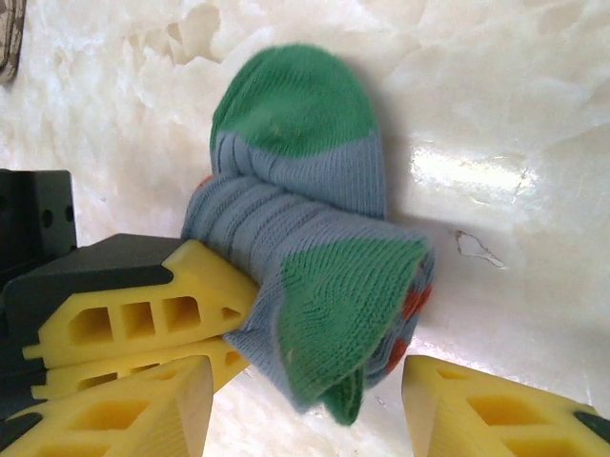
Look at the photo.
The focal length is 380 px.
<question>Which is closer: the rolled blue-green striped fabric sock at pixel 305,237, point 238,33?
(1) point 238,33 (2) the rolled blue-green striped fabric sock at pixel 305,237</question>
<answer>2</answer>
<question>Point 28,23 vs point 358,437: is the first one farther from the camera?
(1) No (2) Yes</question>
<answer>2</answer>
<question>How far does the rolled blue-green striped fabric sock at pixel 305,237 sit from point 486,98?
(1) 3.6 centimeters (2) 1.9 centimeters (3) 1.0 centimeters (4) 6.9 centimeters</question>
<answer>4</answer>
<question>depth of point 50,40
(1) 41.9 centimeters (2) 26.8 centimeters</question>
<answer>2</answer>
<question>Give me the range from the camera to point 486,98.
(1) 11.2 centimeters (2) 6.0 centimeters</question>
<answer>1</answer>
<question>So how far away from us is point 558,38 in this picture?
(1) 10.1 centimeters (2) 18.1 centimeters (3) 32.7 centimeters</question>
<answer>1</answer>
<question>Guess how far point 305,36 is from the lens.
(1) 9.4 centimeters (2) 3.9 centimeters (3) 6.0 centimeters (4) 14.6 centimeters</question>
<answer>4</answer>
